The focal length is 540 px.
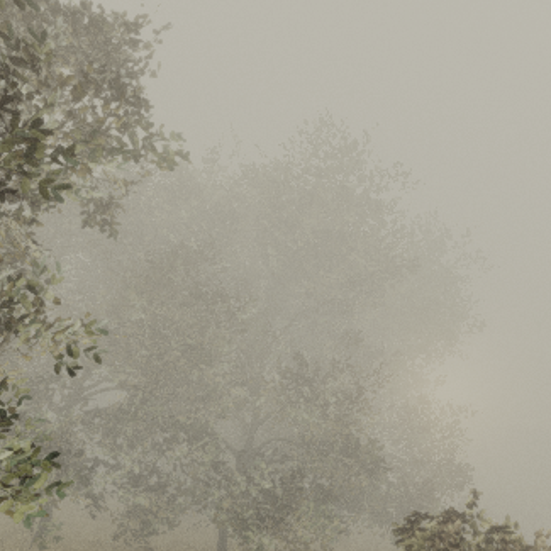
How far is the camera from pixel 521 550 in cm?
893

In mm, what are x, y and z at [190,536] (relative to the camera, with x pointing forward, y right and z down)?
(24793, -3590, 11796)

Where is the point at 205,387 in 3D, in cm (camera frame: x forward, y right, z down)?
(1920, -221, 391)

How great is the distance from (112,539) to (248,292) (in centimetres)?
972

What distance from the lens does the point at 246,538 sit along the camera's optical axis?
50.8ft

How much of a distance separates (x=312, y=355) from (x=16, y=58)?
72.8ft

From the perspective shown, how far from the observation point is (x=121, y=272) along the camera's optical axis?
2026cm

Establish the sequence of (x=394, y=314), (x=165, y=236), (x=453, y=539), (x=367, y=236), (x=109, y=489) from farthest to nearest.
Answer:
(x=109, y=489) > (x=394, y=314) > (x=165, y=236) > (x=367, y=236) > (x=453, y=539)

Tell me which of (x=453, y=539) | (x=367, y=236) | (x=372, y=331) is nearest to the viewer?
(x=453, y=539)

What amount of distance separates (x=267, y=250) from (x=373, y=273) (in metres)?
4.66

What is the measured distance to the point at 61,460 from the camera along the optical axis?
1688cm

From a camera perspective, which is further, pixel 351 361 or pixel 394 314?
pixel 394 314

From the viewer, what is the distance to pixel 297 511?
15.8 meters

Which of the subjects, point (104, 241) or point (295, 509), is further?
point (104, 241)

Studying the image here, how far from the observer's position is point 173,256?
1741 centimetres

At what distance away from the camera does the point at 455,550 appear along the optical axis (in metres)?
9.09

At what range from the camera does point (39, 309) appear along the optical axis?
5647mm

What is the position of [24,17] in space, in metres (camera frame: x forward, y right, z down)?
(6.89, -2.70, -2.85)

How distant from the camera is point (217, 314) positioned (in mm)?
18836

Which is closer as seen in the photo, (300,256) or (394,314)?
(300,256)

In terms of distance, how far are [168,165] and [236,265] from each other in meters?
14.7

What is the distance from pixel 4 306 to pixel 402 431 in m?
22.6

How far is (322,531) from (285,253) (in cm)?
1020
